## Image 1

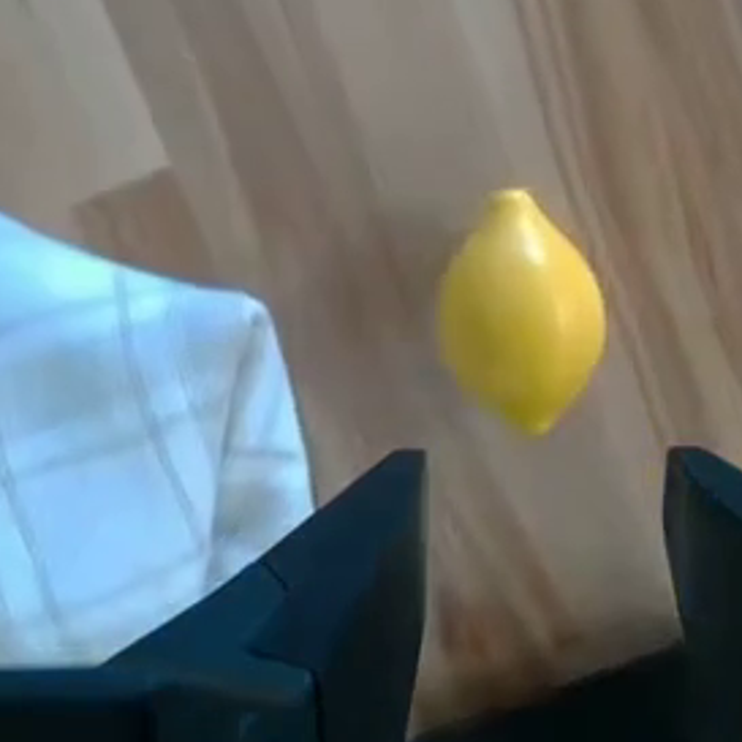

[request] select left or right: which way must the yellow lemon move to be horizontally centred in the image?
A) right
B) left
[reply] B
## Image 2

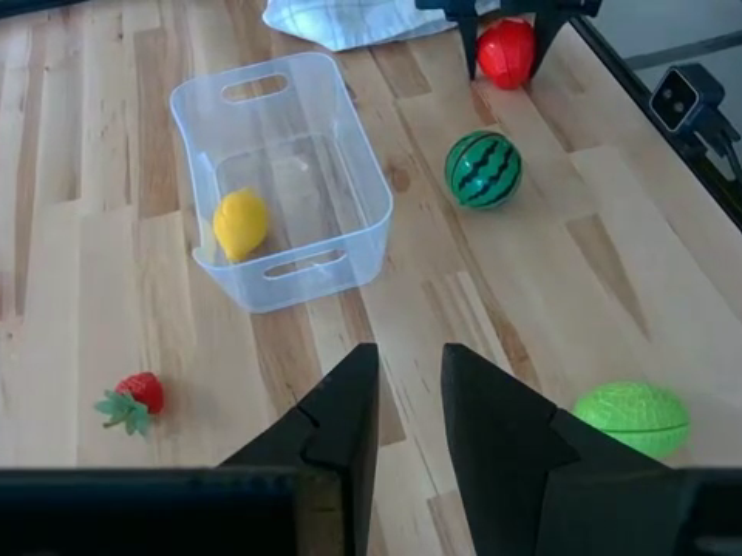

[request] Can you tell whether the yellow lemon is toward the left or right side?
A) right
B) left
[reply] B
